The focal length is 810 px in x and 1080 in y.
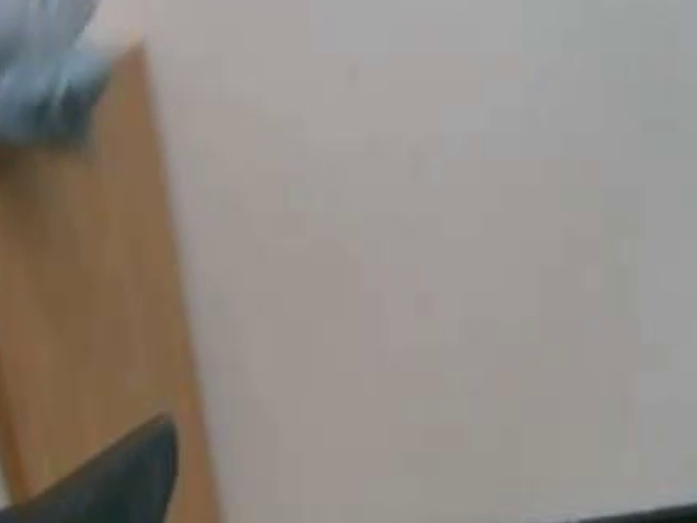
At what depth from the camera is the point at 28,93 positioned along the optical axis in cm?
40.8

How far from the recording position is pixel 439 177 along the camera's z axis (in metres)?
0.738

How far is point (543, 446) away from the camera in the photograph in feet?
2.605

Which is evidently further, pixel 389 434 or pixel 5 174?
pixel 389 434

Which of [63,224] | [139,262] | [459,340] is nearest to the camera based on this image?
[63,224]

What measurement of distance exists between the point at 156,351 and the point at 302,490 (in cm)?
21.4

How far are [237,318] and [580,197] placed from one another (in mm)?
329

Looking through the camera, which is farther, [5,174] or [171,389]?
[171,389]

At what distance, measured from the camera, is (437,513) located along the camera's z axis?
811mm

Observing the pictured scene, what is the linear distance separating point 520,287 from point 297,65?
25.5 cm

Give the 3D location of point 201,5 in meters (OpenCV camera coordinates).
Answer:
(-0.121, -0.160, 0.710)

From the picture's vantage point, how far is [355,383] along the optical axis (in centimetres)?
78.1

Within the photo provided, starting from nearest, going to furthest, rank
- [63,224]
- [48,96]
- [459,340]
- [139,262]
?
[48,96] → [63,224] → [139,262] → [459,340]

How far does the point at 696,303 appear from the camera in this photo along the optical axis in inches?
29.91

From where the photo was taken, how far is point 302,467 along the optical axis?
80.1cm

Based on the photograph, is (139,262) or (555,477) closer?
(139,262)

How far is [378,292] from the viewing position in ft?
2.497

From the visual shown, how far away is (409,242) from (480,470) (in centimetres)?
19.4

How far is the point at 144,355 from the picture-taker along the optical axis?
0.634m

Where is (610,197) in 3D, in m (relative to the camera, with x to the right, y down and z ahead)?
(0.244, -0.045, 0.739)

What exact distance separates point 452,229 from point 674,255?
217mm

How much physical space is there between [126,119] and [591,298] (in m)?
0.430

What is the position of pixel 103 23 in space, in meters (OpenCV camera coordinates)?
(-0.201, -0.147, 0.713)
